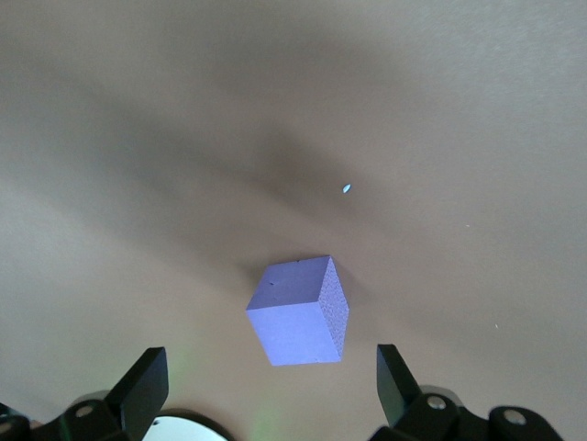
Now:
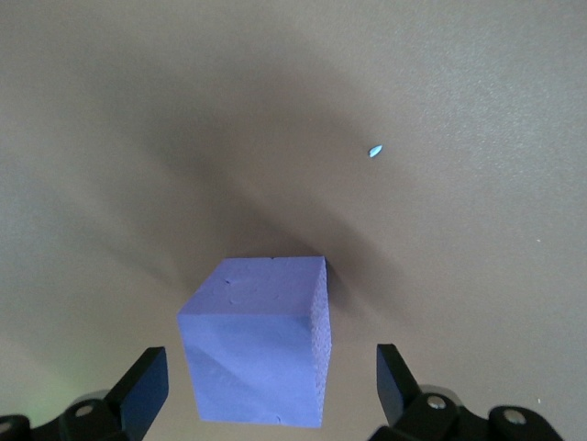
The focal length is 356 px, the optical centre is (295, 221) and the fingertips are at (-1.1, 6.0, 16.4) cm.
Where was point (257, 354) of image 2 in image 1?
[295, 325]
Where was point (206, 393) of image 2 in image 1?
[272, 350]
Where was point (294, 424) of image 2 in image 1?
[325, 361]
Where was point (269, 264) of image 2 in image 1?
[295, 266]
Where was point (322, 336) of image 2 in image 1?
[336, 307]
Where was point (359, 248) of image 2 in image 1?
[352, 247]
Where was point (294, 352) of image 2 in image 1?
[315, 322]
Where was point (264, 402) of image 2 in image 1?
[305, 351]
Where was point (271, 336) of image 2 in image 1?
[300, 315]
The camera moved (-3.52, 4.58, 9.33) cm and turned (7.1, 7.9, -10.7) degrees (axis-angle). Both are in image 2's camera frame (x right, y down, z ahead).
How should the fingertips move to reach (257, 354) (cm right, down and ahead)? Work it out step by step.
Same point in image 1: (295, 325)
Lens distortion: small
Without the rotation = (295, 325) rotated by (-7.1, -7.9, 10.7) degrees = (220, 370)
Disparity in x = 220 - 257 = -37 px
Pixels from centre = 220 - 295 = -75 px
Depth = (focal length * move right - pixels from centre * move ahead) / disparity = (356 * (-3.52) - (-75) * 9.33) / (-37) = (-1253.12 - (-699.75)) / (-37) = -553.37 / (-37) = 15.0 cm
Right of the camera = (x - centre x) * depth / focal length = (257 - 295) * 15.0 / 356 = -1.6 cm
Down from the camera = (y - centre y) * depth / focal length = (354 - 221) * 15.0 / 356 = 5.6 cm
Offset = (right, down, depth) - fingertips = (-1.6, 5.6, 15.0) - (-1.1, 6.0, 16.4) = (-0.5, -0.4, -1.4) cm
Between the fingers? yes
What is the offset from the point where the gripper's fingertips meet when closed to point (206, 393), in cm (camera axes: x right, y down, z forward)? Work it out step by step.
Same point in image 1: (272, 350)
Lens distortion: small
Without the rotation = (272, 350) rotated by (-7.1, -7.9, 10.7) degrees = (189, 394)
Disparity in x = 189 - 206 = -17 px
Pixels from centre = 189 - 295 = -106 px
Depth = (focal length * move right - pixels from centre * move ahead) / disparity = (356 * (-3.52) - (-106) * 9.33) / (-17) = (-1253.12 - (-988.98)) / (-17) = -264.14 / (-17) = 15.5 cm
Right of the camera = (x - centre x) * depth / focal length = (206 - 295) * 15.5 / 356 = -3.9 cm
Down from the camera = (y - centre y) * depth / focal length = (393 - 221) * 15.5 / 356 = 7.5 cm
Offset = (right, down, depth) - fingertips = (-3.9, 7.5, 15.5) - (-1.1, 6.0, 16.4) = (-2.8, 1.5, -0.9) cm
Between the fingers? maybe
